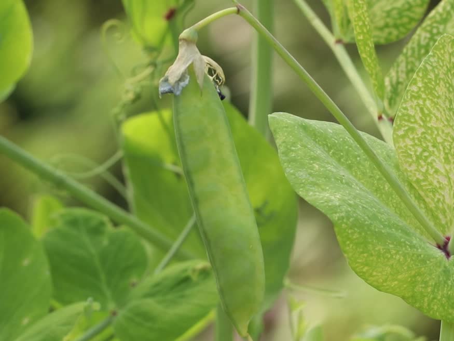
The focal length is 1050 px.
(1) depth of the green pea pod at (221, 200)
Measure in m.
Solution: roughly 0.277 m
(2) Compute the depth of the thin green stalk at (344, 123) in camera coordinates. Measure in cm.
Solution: roughly 28.4 cm
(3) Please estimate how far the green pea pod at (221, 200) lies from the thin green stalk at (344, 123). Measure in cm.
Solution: roughly 3.9 cm
